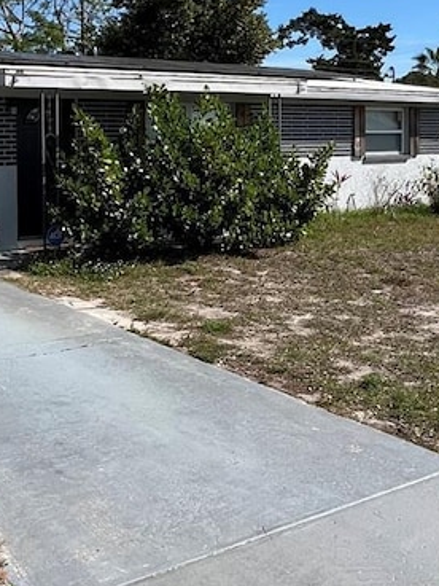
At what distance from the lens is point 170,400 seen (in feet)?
17.3

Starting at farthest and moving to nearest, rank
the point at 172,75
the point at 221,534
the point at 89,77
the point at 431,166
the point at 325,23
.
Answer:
the point at 325,23 → the point at 431,166 → the point at 172,75 → the point at 89,77 → the point at 221,534

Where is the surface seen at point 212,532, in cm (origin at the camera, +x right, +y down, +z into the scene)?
(-5, 102, 359)

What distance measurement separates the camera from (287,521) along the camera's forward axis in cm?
373

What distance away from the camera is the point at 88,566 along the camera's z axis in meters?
3.27

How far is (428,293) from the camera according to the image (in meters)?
8.78

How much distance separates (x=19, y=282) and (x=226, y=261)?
2.88 m

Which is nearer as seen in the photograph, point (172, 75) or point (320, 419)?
point (320, 419)

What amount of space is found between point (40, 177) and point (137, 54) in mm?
17454

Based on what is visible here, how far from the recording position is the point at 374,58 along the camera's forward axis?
46.8 m

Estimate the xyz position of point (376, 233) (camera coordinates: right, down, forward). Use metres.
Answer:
(2.64, -1.06, 13.48)

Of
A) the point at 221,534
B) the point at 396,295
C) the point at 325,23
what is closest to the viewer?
the point at 221,534

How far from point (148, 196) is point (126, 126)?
1383 mm

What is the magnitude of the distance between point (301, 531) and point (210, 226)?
7182 millimetres

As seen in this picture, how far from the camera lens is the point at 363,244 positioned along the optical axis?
1219 cm

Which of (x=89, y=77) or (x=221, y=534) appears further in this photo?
(x=89, y=77)

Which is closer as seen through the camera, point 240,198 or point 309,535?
point 309,535

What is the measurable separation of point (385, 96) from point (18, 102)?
795 cm

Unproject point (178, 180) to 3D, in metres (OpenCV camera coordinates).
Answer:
(-0.54, -1.51, 10.23)

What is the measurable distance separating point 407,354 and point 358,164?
1020 centimetres

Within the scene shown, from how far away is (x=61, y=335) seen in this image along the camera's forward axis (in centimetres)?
674

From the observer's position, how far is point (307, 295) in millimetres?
8611

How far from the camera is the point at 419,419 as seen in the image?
196 inches
